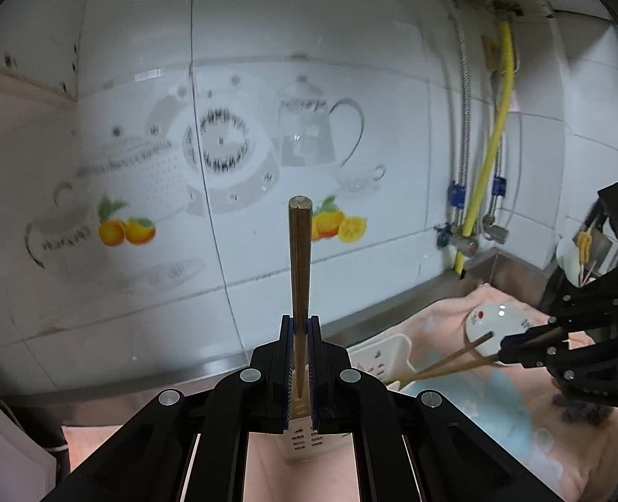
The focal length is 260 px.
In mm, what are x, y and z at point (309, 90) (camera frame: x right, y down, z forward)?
(2, -177, 252)

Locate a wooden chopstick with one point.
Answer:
(301, 259)

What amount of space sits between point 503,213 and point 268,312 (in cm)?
61.0

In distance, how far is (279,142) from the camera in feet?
0.862

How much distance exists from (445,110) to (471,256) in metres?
0.251

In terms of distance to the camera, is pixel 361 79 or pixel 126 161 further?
pixel 361 79

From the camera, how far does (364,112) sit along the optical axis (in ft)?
0.955

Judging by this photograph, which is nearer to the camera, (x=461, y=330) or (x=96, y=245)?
(x=96, y=245)

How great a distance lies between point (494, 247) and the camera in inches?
22.43

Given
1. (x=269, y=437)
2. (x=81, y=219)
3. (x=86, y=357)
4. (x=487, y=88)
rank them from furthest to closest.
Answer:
1. (x=487, y=88)
2. (x=269, y=437)
3. (x=86, y=357)
4. (x=81, y=219)

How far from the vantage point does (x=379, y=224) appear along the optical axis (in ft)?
1.207

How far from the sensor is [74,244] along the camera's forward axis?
19.5 cm

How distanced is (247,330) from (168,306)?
0.112m

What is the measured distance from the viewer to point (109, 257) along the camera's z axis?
221 mm

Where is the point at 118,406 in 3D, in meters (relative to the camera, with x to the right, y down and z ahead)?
(-0.272, 0.222, 0.251)

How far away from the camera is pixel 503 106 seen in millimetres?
296

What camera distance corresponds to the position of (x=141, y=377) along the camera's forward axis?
0.284 meters

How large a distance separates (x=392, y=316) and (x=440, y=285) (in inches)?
5.20
